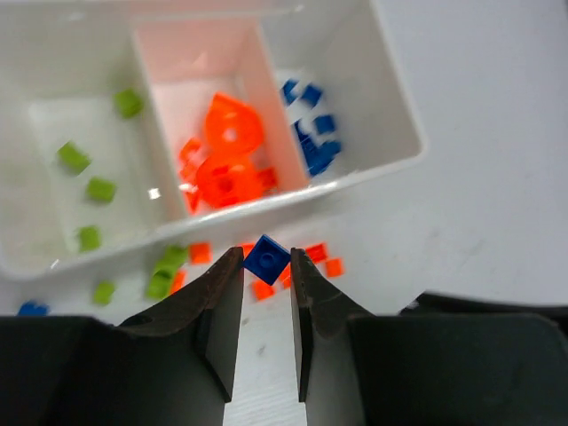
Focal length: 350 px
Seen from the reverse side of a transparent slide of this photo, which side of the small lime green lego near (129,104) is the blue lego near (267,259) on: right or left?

left

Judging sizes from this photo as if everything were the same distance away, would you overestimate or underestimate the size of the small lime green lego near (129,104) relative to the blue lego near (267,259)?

underestimate

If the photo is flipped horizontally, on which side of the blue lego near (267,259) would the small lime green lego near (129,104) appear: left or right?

right

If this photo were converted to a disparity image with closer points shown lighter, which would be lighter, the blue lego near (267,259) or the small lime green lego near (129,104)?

the blue lego

